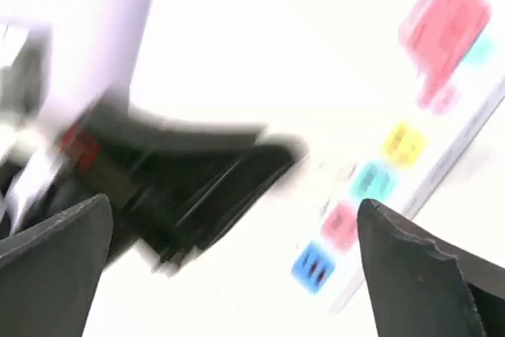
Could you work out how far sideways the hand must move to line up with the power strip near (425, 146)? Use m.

0.147 to the right

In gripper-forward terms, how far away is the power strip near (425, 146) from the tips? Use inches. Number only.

6.3

